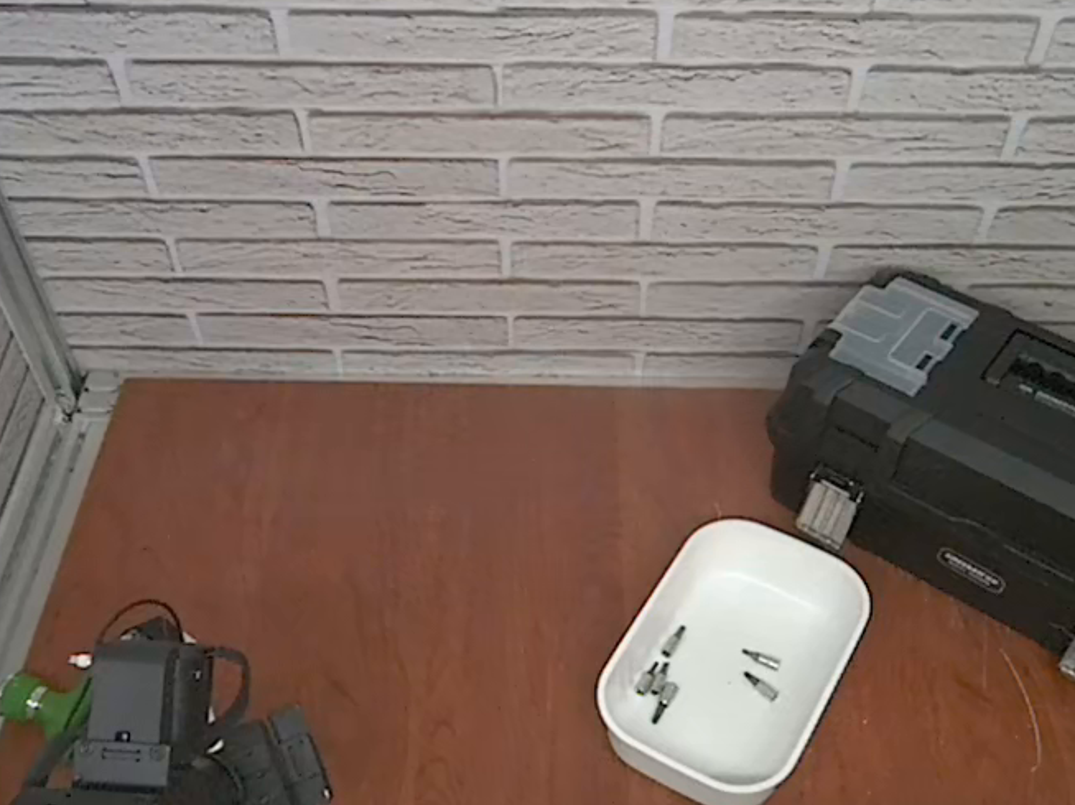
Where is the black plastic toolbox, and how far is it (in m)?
(930, 428), 0.961 m
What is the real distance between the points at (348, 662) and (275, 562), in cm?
12.8
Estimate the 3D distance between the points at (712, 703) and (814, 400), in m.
0.27
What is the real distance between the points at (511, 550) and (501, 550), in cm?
0.9
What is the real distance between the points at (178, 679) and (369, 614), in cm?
41.7
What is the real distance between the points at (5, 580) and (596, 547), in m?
0.56
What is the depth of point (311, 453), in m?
1.17
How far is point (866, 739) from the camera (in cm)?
97.9
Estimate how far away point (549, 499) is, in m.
1.12
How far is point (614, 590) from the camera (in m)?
1.07
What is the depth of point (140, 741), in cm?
61.2
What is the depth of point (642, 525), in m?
1.12
